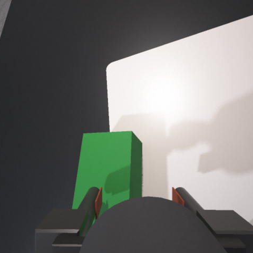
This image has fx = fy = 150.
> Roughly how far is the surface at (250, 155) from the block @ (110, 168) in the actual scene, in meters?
0.147 m
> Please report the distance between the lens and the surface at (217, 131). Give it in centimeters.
Depth: 18.2 cm.
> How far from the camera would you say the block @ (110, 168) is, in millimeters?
It's roughly 152 mm from the lens.
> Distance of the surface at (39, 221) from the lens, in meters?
0.212 m or so.
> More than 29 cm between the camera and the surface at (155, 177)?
no
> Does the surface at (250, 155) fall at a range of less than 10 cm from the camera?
no
